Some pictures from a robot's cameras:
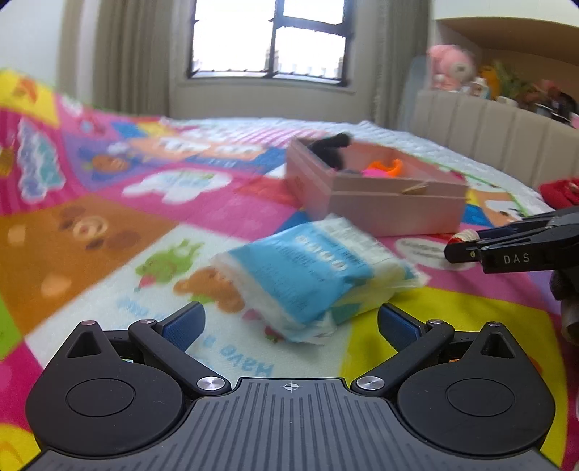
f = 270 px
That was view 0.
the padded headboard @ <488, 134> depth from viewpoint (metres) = 0.98
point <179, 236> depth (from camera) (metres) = 0.25
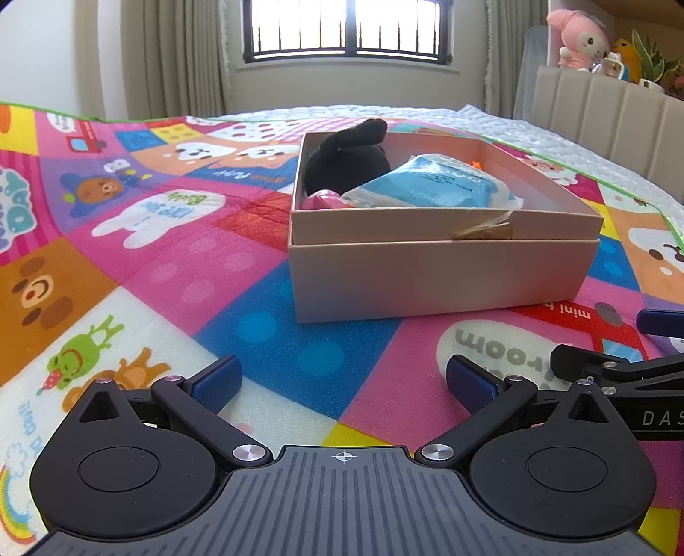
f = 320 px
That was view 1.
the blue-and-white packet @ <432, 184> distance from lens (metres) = 0.17
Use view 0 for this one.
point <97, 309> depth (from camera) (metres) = 0.15
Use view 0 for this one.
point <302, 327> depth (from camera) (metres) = 0.14
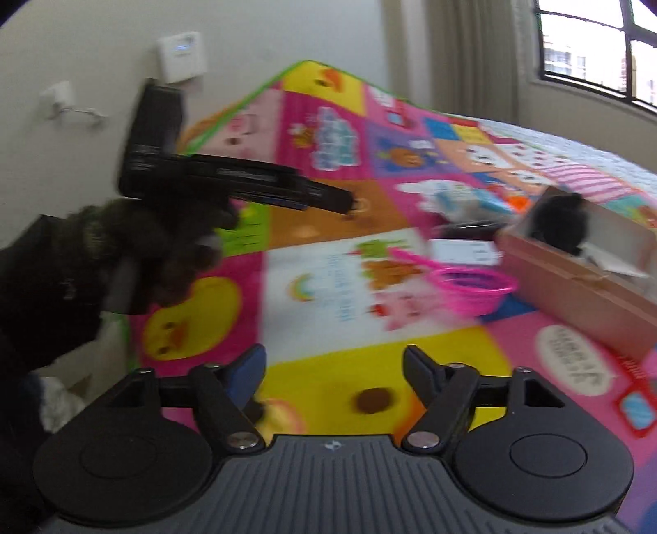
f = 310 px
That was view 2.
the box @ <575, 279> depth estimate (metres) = 0.22
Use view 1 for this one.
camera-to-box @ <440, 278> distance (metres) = 0.16
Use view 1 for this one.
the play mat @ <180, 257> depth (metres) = 0.23
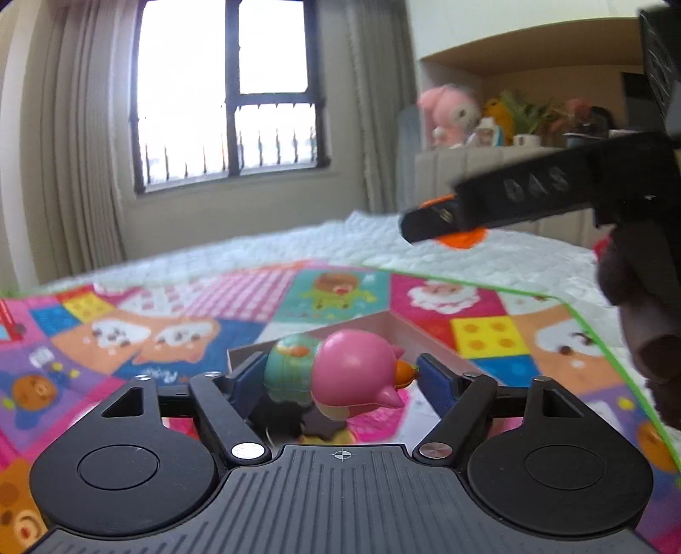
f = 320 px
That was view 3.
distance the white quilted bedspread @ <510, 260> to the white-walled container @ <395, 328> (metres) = 0.55
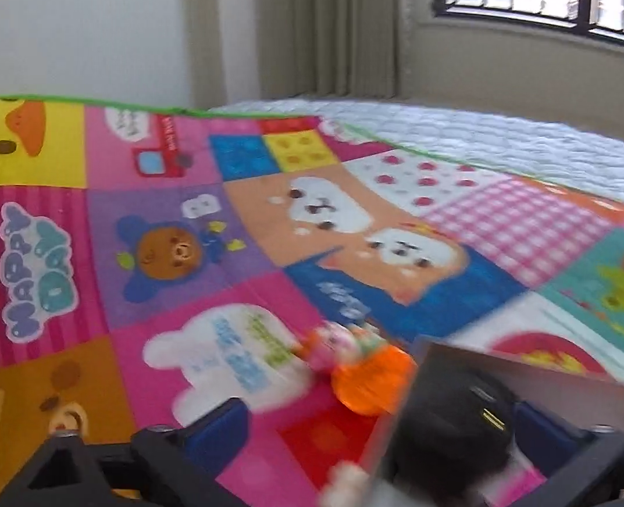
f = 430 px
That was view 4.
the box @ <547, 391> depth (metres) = 0.24
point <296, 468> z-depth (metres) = 0.27
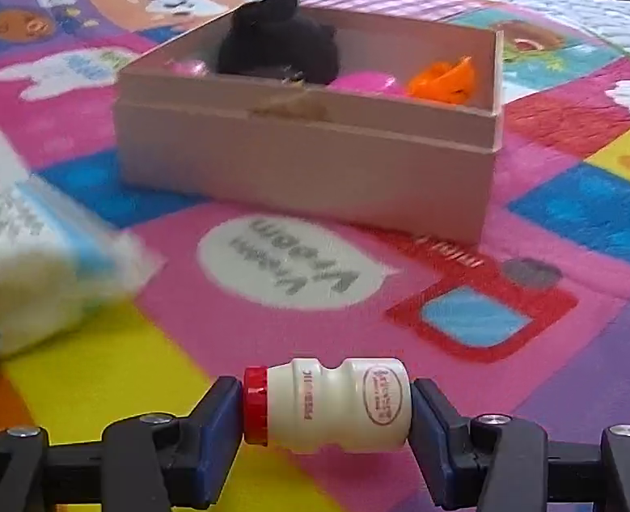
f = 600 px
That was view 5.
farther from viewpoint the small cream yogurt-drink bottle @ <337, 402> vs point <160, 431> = small cream yogurt-drink bottle @ <337, 402>
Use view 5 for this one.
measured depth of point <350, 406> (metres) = 0.13
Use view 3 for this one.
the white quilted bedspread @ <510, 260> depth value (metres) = 0.75
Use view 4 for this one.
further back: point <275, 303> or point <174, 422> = point <275, 303>
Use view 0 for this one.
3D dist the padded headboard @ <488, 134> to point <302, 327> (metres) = 1.39
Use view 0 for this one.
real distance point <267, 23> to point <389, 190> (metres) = 2.24
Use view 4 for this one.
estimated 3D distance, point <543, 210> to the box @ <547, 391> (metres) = 0.35
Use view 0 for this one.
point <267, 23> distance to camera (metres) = 1.68
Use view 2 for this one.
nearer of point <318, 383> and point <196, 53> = point <318, 383>
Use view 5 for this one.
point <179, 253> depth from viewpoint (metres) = 0.27
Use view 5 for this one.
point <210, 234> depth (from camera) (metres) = 0.28
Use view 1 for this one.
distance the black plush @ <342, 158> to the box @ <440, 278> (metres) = 0.13
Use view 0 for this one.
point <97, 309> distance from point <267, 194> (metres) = 0.25
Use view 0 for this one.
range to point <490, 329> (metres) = 0.08
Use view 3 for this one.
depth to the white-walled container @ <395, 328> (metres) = 0.36
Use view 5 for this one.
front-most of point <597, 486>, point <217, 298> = point <597, 486>
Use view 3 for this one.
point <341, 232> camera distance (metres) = 1.19
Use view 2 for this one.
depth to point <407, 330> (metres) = 0.25
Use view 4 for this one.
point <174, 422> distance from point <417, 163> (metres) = 0.55
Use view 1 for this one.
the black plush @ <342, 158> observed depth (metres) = 0.23
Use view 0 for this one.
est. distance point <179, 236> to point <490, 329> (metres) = 0.25
